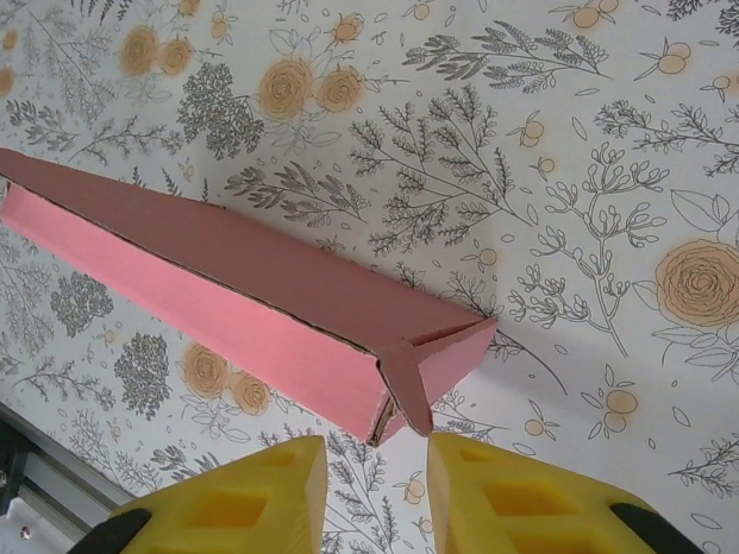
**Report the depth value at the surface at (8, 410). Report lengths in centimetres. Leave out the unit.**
40.5

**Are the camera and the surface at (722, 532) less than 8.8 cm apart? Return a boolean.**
False

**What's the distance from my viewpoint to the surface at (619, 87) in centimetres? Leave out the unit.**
22.4

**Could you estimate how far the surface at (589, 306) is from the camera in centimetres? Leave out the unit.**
22.4

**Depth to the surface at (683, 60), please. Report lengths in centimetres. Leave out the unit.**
21.4

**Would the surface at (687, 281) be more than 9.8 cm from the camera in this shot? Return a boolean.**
True

